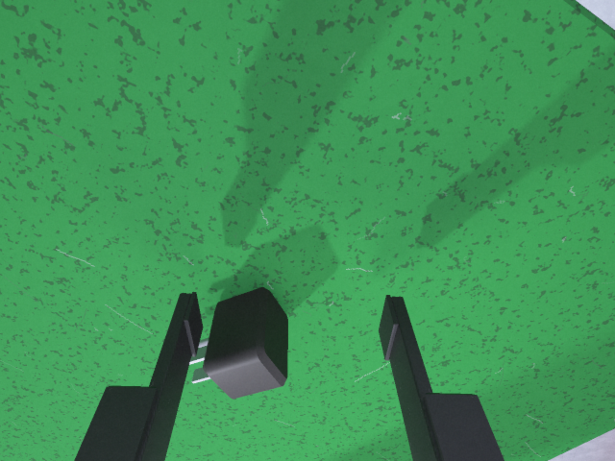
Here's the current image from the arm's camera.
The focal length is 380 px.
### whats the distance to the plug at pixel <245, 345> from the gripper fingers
2.2 centimetres from the fingertips.

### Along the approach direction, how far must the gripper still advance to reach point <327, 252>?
Point <327, 252> is 2.5 centimetres ahead.

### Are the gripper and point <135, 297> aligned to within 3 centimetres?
nope

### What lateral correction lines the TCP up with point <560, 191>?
About 10.0 centimetres to the right.

